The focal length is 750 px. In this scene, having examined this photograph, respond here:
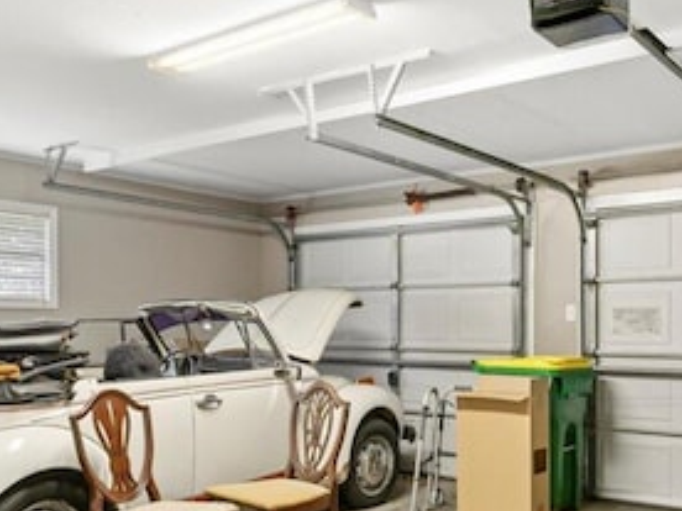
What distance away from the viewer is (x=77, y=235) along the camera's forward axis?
271 inches

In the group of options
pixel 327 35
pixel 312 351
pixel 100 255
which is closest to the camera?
pixel 327 35

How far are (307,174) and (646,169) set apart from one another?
297 centimetres

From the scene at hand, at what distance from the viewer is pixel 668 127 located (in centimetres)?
520

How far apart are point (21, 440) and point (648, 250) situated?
4.50m

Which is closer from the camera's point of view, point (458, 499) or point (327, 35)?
point (327, 35)

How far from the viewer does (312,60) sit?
4185 millimetres

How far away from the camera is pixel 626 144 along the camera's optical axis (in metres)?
5.70

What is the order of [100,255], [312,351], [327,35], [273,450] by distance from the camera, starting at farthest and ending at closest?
[100,255] > [312,351] > [273,450] > [327,35]

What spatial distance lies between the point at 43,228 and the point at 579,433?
15.5 ft

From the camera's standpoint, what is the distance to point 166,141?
20.0ft

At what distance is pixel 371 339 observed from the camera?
7321mm

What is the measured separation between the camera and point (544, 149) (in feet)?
19.5

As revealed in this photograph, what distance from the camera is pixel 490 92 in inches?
178

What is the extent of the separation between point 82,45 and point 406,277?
3.79m

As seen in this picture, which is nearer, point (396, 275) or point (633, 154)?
point (633, 154)

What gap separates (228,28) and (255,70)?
606 millimetres

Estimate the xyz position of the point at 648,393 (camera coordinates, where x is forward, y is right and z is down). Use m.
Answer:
(5.54, 2.40, 1.07)

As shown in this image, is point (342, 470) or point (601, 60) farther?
point (342, 470)

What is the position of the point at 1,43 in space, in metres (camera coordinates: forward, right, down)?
(4.09, -1.68, -1.04)

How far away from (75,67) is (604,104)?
3130mm

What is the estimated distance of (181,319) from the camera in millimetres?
5082

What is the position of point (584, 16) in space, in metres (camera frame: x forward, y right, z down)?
(2.66, 0.86, -0.83)
